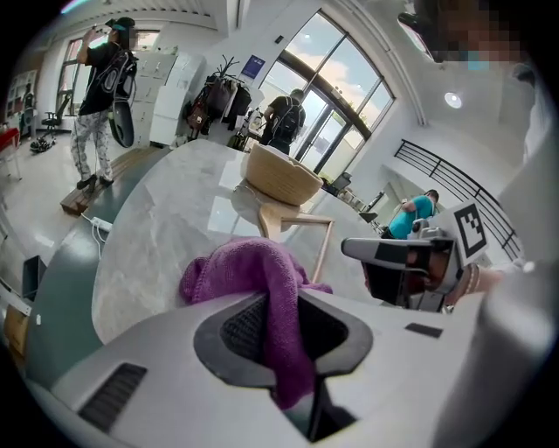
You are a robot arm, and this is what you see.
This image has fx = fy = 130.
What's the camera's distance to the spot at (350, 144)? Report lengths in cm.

359.0 cm or so.

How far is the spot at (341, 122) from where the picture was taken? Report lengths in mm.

3060 mm from the camera.

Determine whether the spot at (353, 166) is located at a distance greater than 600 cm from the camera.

Nope.

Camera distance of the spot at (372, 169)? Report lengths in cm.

Roughly 399.9 cm from the viewpoint.

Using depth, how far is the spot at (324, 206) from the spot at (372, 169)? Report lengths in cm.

They're about 510.5 cm apart.

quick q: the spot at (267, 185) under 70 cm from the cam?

Yep.

